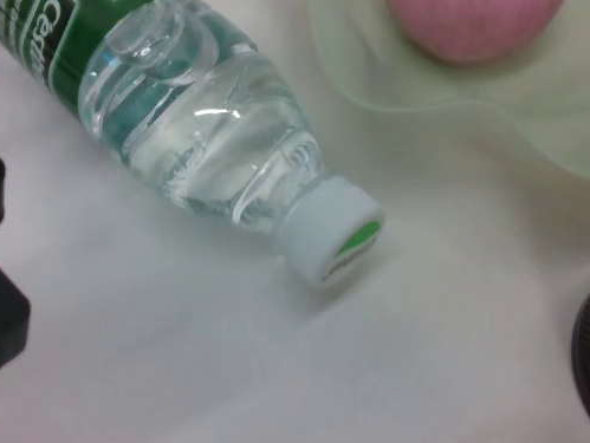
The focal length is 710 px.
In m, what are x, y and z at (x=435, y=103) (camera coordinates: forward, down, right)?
(0.273, -0.045, 0.054)

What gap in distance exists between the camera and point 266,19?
0.299 metres

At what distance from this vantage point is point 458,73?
0.278 metres

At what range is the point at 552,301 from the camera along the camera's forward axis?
23.5 cm

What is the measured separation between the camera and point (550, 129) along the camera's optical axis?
0.268m

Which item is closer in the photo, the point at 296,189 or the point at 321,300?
the point at 296,189

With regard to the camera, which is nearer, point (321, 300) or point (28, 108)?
point (321, 300)

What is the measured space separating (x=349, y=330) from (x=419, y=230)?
0.044m

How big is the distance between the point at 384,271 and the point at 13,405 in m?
0.125

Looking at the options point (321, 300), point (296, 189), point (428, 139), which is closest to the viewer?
point (296, 189)

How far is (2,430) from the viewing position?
0.714 feet

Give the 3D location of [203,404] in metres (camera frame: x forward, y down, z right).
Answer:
(0.220, 0.056, -0.028)

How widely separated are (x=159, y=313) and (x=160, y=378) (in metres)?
0.022

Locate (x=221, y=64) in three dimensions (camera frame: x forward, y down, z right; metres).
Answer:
(0.218, -0.048, -0.022)

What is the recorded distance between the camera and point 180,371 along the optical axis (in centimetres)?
22.6

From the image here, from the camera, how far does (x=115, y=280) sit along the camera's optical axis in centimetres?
24.2

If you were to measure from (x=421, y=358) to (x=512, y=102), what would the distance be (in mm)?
109

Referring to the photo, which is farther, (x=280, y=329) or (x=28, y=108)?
(x=28, y=108)

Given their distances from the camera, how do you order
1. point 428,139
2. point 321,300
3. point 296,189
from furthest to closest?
point 428,139 → point 321,300 → point 296,189

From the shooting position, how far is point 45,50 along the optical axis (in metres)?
0.233

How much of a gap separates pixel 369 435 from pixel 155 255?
0.093 meters

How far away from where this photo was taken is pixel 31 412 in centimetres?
22.0

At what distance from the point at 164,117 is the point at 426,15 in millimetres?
104
